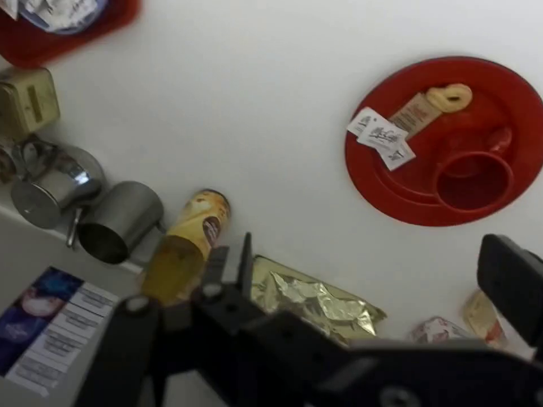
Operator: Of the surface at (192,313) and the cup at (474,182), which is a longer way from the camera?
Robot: cup at (474,182)
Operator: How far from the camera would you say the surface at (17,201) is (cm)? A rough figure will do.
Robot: 74
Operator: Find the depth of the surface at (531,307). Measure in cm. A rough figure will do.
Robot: 13
